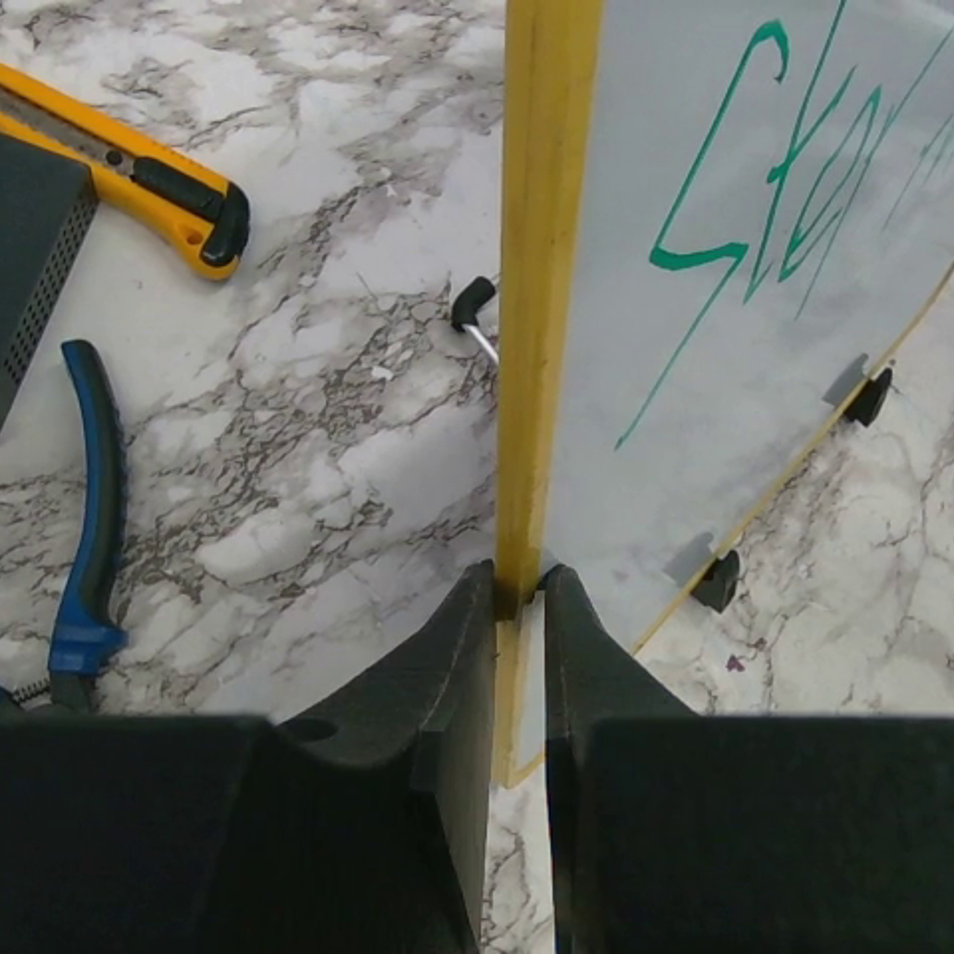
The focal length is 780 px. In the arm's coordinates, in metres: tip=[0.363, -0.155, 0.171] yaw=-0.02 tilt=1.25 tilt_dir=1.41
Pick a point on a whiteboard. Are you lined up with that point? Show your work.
Whiteboard: at (801, 159)
Going straight down, the gripper lands at: (523, 585)
Error right in the picture ≈ 0.021 m
Error up in the picture ≈ 0.053 m
Picture right, in the arm's axes = (cos(yaw), sin(yaw)) = (cos(-0.02), sin(-0.02)) = (1.000, -0.020)
Picture up, in the arm's axes = (-sin(yaw), cos(yaw)) = (0.020, 1.000)
Move = error right · picture right + error up · picture up = 0.021 · (1.000, -0.020) + 0.053 · (0.020, 1.000) = (0.022, 0.053) m
New position = tip + move = (0.363, -0.155) + (0.022, 0.053) = (0.385, -0.102) m
Length of the move = √(0.022² + 0.053²) = 0.057 m
Lined up (within 0.02 m)? 0.057 ≥ 0.02, so no
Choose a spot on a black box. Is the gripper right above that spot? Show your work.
Black box: at (6, 207)
Going straight down, the gripper lands at: (523, 585)
Error right in the picture ≈ -0.138 m
Error up in the picture ≈ 0.139 m
Picture right, in the arm's axes = (cos(yaw), sin(yaw)) = (cos(-0.02), sin(-0.02)) = (1.000, -0.020)
Picture up, in the arm's axes = (-sin(yaw), cos(yaw)) = (0.020, 1.000)
Move = error right · picture right + error up · picture up = -0.138 · (1.000, -0.020) + 0.139 · (0.020, 1.000) = (-0.135, 0.142) m
New position = tip + move = (0.363, -0.155) + (-0.135, 0.142) = (0.228, -0.013) m
Length of the move = √((-0.135)² + 0.142²) = 0.196 m
Lined up (within 0.02 m)? 0.196 ≥ 0.02, so no
